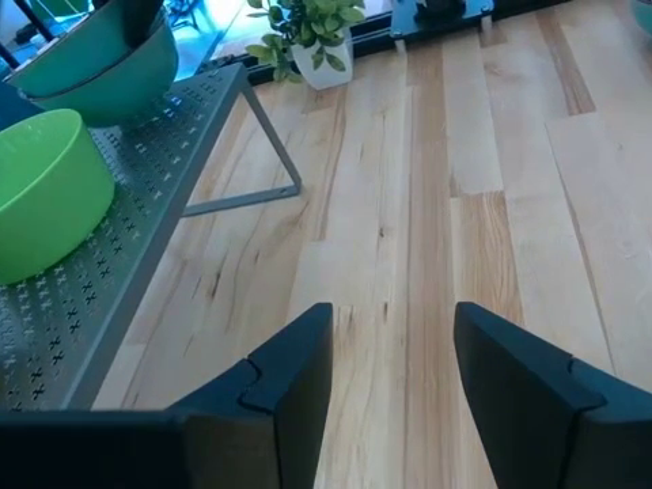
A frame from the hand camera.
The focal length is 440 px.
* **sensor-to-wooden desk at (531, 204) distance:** 33.1 centimeters.
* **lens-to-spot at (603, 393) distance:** 6.0 centimeters.
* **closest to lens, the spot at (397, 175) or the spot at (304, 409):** The spot at (304, 409).
